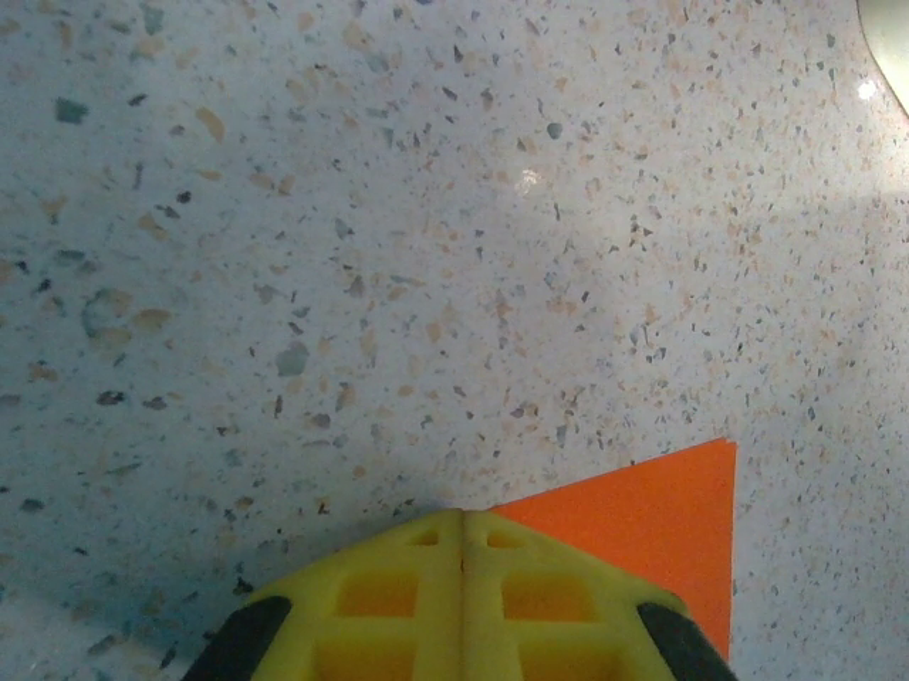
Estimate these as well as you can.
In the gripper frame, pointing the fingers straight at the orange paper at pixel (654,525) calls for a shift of 1.7 inches right and 0.8 inches down.
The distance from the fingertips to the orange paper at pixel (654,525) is 2.1 inches.
